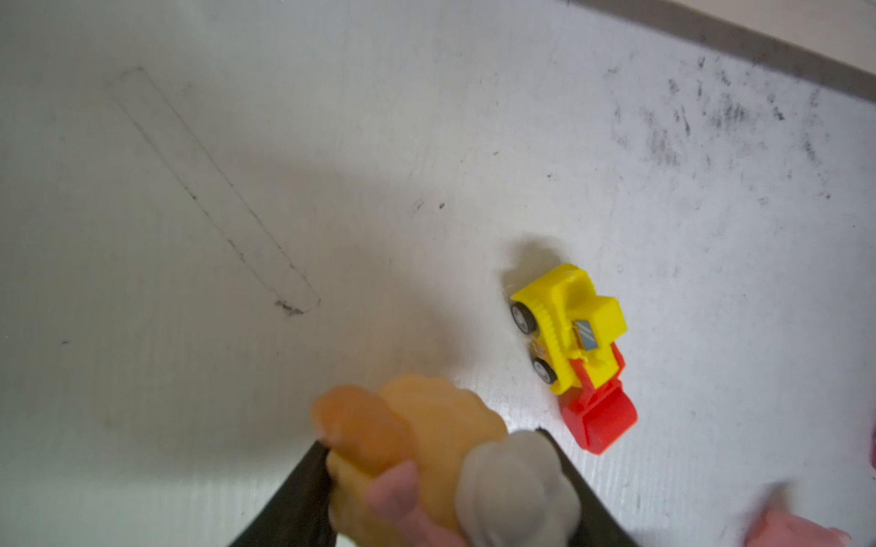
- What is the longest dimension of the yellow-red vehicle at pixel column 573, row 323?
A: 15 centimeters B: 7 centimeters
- B: 7 centimeters
